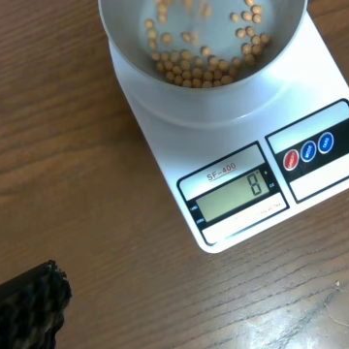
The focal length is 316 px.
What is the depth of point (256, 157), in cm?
23.2
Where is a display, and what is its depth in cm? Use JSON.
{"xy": [234, 194], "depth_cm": 23.2}
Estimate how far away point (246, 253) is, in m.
0.246
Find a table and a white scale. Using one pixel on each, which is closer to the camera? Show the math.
Table: pixel (1, 145), depth: about 25.9 cm
White scale: pixel (224, 126), depth: about 23.1 cm
Comparison: 23.1 < 25.9
Closer: white scale
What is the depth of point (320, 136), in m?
0.233
